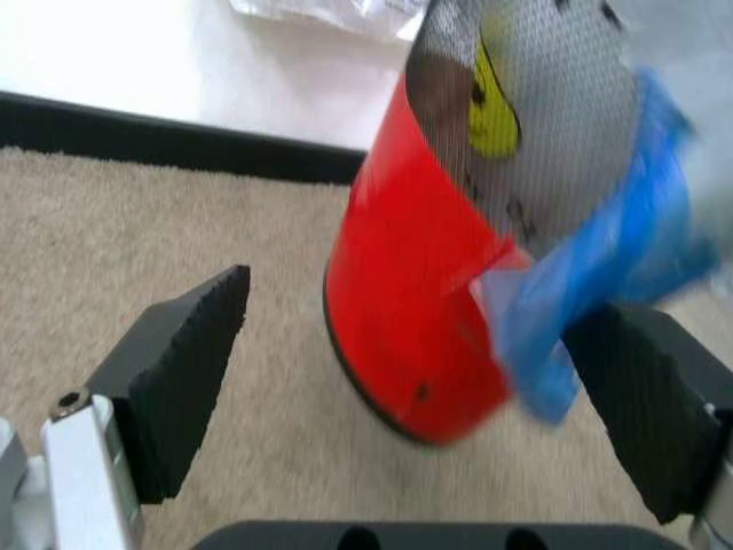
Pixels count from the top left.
Query: Which one's nearer, the spot at pixel <184, 328> or the spot at pixel <566, 478>?
Result: The spot at pixel <184, 328>.
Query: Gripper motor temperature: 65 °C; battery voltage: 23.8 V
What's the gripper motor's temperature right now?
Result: 65 °C
Query: camera to the black baseboard @ <162, 139> distance pls
[m]
Result: 0.46 m.
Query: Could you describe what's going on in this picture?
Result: A gripper with dark, padded fingers is reaching down near a red cylindrical container on beige carpet. A blurry blue piece of something that looks like plastic or cloth is by the right finger, in front of the container. Behind it, a black strip runs along the bottom of a white surface, with some clear plastic at the top.
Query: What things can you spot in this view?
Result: I can see a red container with a grey mesh-like inside and something yellow in it, a blue crumpled item, clear plastic, a black strip along a white surface, beige carpet and the gripper's dark fingers.
Query: Tell me the distance from the viewpoint to the spot at pixel <165, 213>. [m]
Result: 0.44 m.
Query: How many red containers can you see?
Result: There is one red container.
Query: What distance is the spot at pixel <333, 382> from the camera at? [m]
Result: 0.39 m.
